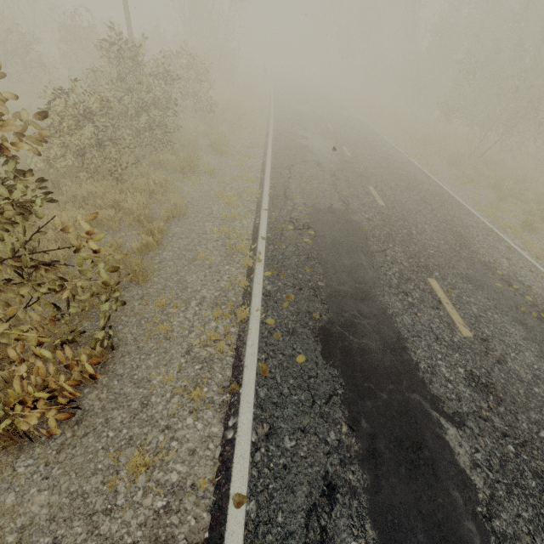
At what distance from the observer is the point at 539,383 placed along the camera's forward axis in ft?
13.4

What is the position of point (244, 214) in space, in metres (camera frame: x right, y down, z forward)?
(-0.72, -1.49, 7.08)

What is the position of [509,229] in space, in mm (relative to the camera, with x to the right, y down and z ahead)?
(7745, -1399, 8867)

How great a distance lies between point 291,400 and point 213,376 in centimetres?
110

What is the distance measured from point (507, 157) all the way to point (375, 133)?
869 cm

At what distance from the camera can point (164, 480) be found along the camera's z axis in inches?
111

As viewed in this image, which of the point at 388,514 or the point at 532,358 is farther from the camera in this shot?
the point at 532,358

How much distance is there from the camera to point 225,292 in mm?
5020

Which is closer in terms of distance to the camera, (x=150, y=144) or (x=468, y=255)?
(x=468, y=255)

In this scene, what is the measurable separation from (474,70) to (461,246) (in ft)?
60.0

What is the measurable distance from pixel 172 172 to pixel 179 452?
27.0ft

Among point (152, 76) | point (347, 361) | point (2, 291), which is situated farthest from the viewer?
point (152, 76)

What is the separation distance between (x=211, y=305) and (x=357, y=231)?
4256 millimetres

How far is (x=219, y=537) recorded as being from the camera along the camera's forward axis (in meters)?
2.47

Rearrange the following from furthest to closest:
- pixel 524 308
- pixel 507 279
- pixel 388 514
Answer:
1. pixel 507 279
2. pixel 524 308
3. pixel 388 514

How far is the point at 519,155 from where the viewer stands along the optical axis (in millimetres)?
17500

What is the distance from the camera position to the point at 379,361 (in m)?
4.02

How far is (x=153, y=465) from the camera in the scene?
9.58 ft

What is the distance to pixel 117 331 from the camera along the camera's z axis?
4.11m

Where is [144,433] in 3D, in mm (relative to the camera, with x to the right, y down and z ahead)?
(-1467, 1860, 3141)

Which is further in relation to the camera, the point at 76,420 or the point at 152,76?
the point at 152,76

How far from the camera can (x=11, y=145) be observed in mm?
2275
